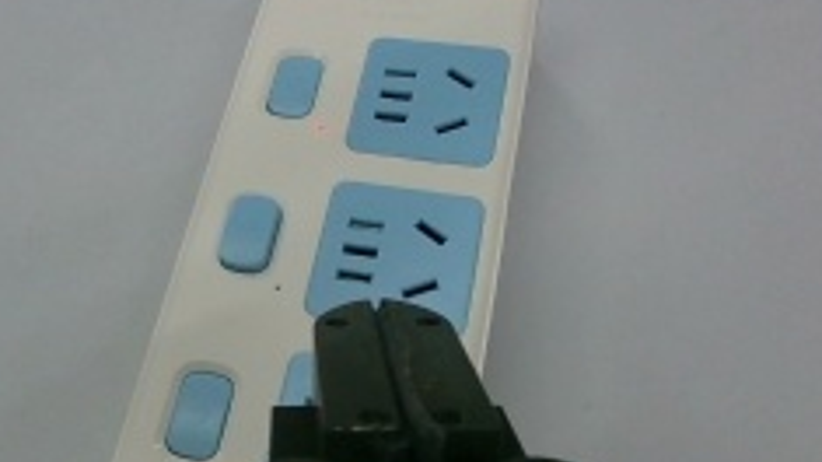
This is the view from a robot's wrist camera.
Since the switch won't move, the power strip must go to the left in the image to meet it.
Toward the power strip, the switch must move in the image in this vertical direction: up.
